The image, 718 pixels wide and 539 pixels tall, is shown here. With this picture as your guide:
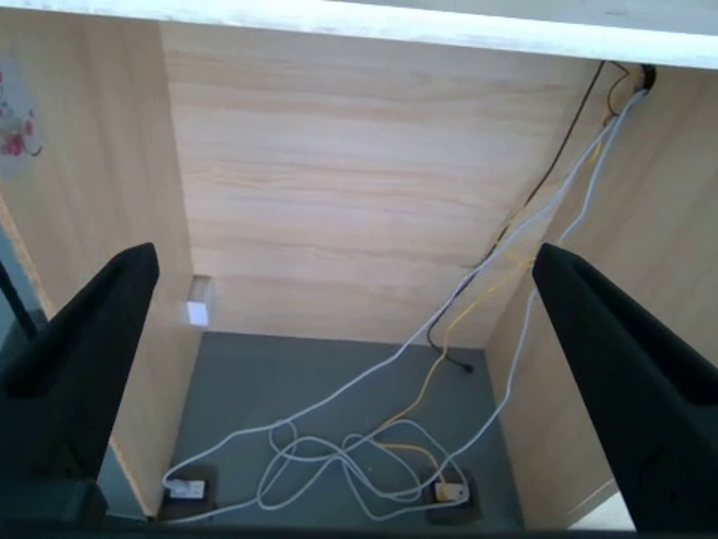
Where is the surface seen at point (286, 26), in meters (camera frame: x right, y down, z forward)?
(-0.042, -0.138, 0.288)

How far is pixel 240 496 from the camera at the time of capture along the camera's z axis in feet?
3.314

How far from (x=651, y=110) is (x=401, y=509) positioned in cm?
84.5

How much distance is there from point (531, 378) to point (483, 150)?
0.483 meters

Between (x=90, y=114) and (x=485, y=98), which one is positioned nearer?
(x=90, y=114)

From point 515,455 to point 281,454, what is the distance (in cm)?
50.4

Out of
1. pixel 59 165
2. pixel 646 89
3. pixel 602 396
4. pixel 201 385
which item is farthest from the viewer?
pixel 201 385

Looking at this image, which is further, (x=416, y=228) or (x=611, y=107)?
(x=416, y=228)

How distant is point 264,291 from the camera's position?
1.151m

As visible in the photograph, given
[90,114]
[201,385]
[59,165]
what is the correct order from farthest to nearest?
[201,385]
[90,114]
[59,165]

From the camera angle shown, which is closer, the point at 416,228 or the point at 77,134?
the point at 77,134

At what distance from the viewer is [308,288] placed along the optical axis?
1149 millimetres

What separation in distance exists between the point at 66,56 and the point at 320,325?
0.857 meters

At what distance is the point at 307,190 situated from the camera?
970 millimetres

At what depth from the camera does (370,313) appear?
1216 mm

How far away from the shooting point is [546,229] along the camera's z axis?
105.1cm

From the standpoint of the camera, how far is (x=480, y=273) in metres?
1.132

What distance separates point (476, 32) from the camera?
0.295 meters

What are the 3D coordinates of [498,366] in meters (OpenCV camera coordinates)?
(0.327, 0.230, 1.227)

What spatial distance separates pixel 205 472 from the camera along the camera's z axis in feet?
3.372

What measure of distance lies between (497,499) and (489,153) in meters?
0.710

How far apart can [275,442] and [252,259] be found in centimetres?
40.2

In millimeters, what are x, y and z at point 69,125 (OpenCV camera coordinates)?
(-296, -148, 497)
